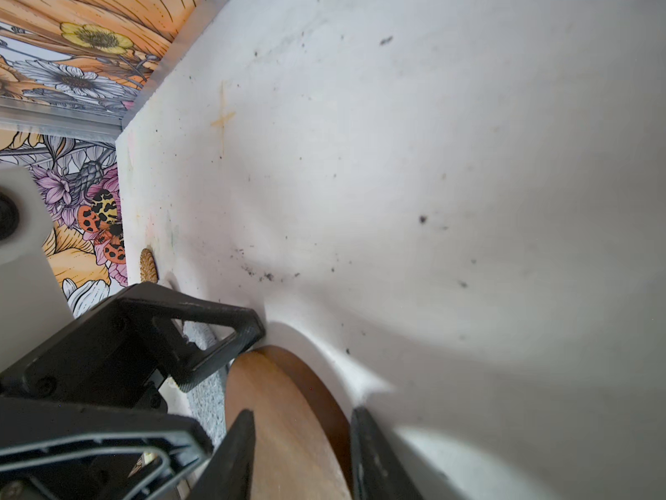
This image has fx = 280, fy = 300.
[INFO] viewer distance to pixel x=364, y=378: 9cm.
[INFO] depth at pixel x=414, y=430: 8cm.
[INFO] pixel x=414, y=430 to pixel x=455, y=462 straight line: 1cm.
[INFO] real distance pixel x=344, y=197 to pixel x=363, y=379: 6cm.
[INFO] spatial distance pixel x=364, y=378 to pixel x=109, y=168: 71cm.
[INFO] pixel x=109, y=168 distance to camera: 56cm.
